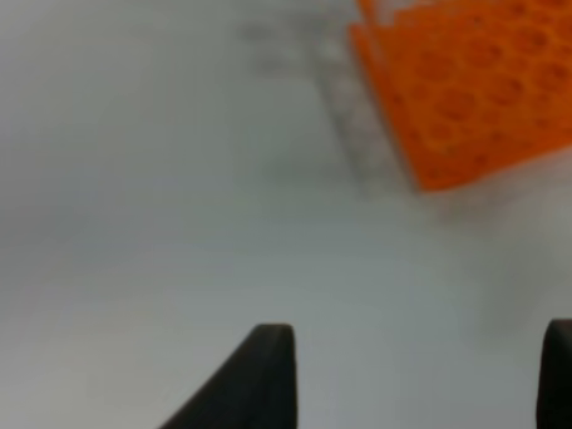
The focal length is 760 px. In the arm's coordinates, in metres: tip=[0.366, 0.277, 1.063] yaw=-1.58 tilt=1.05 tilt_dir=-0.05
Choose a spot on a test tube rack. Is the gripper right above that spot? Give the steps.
Test tube rack: pixel (519, 62)
Where the gripper would land: below the picture
Error right in the picture: about 0.100 m
Error up in the picture: about 0.340 m
Picture right, in the arm's axes = (cos(yaw), sin(yaw)) = (cos(-1.58), sin(-1.58)) = (-0.009, -1.000)
Picture up, in the arm's axes = (-sin(yaw), cos(yaw)) = (1.000, -0.009)
Move = error right * picture right + error up * picture up = 0.100 * (-0.009, -1.000) + 0.340 * (1.000, -0.009) = (0.339, -0.103) m
Goal = tip + move = (0.366, 0.277) + (0.339, -0.103) = (0.705, 0.174) m
Distance to move = sqrt(0.339^2 + (-0.103)^2) = 0.354 m
Lined up (within 0.02 m)? 0.354 >= 0.02, so no
